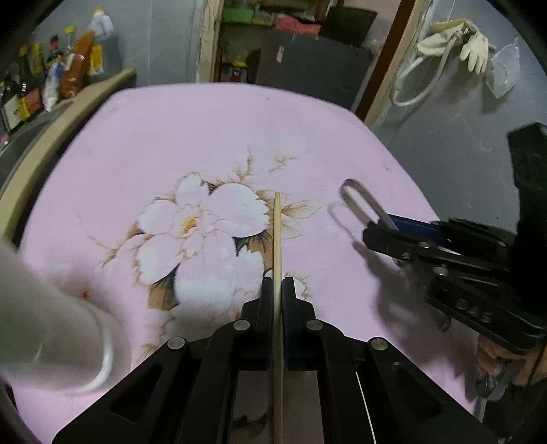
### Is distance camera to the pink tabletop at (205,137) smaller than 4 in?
No.

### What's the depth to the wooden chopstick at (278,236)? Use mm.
146

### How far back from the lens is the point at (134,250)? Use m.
0.12

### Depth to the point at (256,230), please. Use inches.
6

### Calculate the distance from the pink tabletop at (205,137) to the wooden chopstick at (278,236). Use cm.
14

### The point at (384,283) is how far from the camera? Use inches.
6

